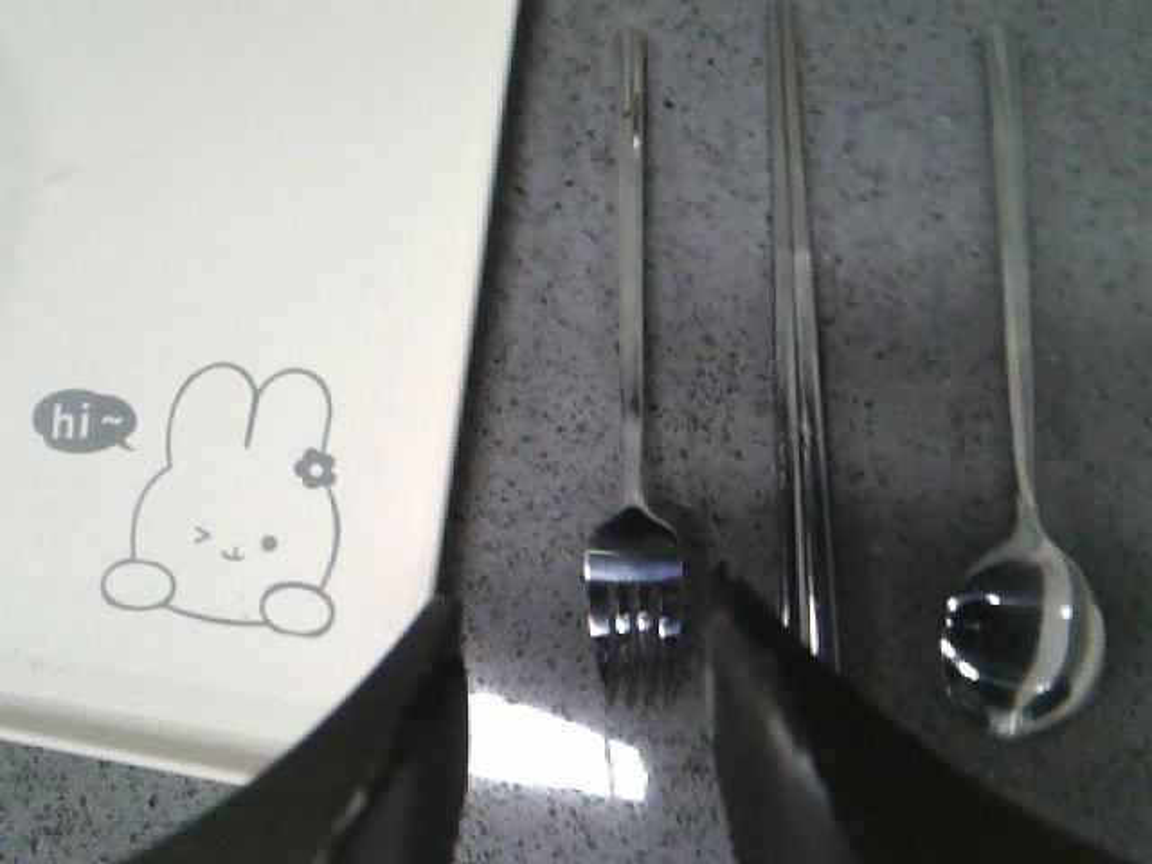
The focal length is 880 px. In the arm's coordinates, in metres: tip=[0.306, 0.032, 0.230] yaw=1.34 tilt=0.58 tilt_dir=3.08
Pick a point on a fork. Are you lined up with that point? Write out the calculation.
Fork: at (634, 562)
Where the gripper would land: (636, 631)
Gap right in the image ~ -0.001 m
Gap up in the image ~ 0.016 m
Image right, in the arm's axes = (cos(yaw), sin(yaw)) = (cos(1.34), sin(1.34)) = (0.229, 0.973)
Image up, in the arm's axes = (-sin(yaw), cos(yaw)) = (-0.973, 0.229)
Move = gap right * image right + gap up * image up = -0.001 * (0.229, 0.973) + 0.016 * (-0.973, 0.229) = (-0.016, 0.003) m
Goal = tip + move = (0.306, 0.032) + (-0.016, 0.003) = (0.290, 0.035) m
Length of the move = sqrt((-0.016)**2 + 0.003**2) = 0.016 m
Lined up (within 0.02 m)? 0.016 < 0.02, so yes
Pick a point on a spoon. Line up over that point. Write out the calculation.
Spoon: at (1021, 647)
Where the gripper would land: (636, 631)
Gap right in the image ~ 0.091 m
Gap up in the image ~ -0.005 m
Image right, in the arm's axes = (cos(yaw), sin(yaw)) = (cos(1.34), sin(1.34)) = (0.229, 0.973)
Image up, in the arm's axes = (-sin(yaw), cos(yaw)) = (-0.973, 0.229)
Move = gap right * image right + gap up * image up = 0.091 * (0.229, 0.973) + (-0.005) * (-0.973, 0.229) = (0.026, 0.087) m
Goal = tip + move = (0.306, 0.032) + (0.026, 0.087) = (0.332, 0.119) m
Length of the move = sqrt(0.026**2 + 0.087**2) = 0.091 m
Lined up before moving (within 0.02 m)? 0.091 >= 0.02, so no
